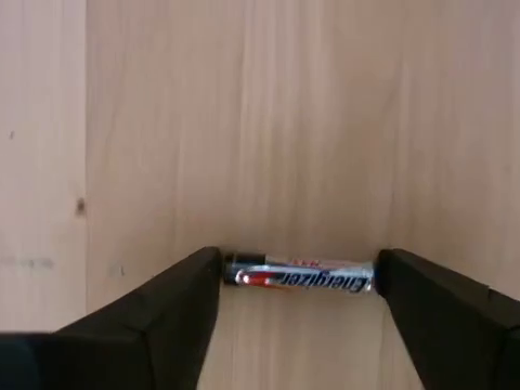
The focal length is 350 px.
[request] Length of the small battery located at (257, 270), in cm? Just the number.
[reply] 4.1
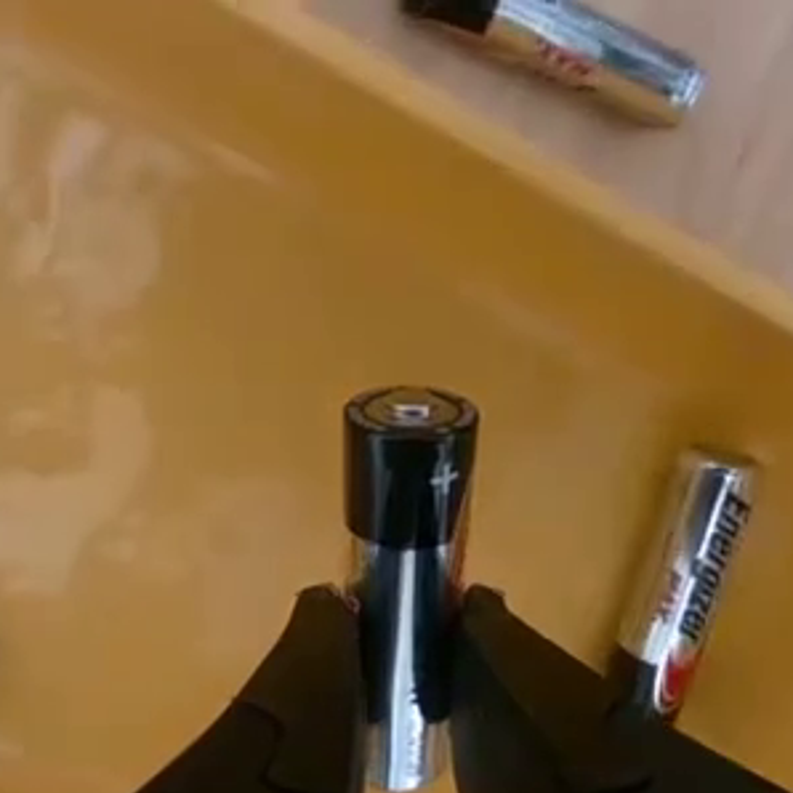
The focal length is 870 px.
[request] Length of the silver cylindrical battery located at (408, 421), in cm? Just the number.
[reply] 4.9
